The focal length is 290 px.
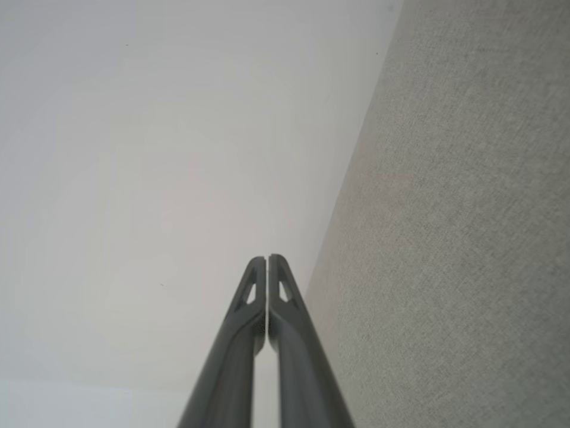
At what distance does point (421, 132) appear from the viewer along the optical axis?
245 millimetres

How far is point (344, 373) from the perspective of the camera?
32.1 centimetres

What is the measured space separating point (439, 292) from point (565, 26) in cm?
15.7

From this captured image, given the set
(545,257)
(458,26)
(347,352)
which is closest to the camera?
(545,257)

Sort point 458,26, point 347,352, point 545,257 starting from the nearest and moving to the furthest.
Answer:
point 545,257
point 458,26
point 347,352

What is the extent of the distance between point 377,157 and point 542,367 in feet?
0.730

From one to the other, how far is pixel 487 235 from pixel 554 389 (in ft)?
0.250

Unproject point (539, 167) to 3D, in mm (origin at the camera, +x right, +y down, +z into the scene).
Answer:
(123, -23, 148)

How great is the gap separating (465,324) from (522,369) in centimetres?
3.6

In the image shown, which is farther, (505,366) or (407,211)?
(407,211)

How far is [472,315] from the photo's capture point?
0.578ft

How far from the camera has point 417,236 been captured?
0.759 feet

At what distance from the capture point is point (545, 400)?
0.441ft

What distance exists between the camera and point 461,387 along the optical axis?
0.178 meters

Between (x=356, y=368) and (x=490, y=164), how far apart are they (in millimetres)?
225

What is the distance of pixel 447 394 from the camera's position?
18.6 cm

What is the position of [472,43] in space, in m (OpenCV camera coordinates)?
(0.126, -0.114, 0.202)

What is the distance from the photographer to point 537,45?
0.155m

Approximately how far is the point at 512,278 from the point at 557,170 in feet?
0.182

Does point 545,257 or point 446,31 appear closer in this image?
point 545,257

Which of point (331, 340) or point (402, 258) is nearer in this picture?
point (402, 258)

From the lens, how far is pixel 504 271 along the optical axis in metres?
0.160

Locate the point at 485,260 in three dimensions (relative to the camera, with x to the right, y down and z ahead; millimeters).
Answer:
(112, 26, 171)
